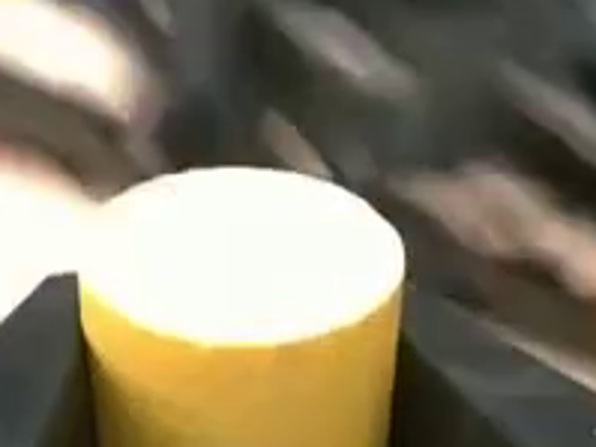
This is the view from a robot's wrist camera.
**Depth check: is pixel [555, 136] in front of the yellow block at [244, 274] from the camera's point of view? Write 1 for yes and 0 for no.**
0

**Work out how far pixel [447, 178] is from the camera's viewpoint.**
roughly 0.264 meters

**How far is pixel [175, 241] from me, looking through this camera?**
roughly 0.090 meters

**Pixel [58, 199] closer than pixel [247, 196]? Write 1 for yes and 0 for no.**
0

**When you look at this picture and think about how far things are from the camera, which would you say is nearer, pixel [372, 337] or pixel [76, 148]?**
pixel [372, 337]

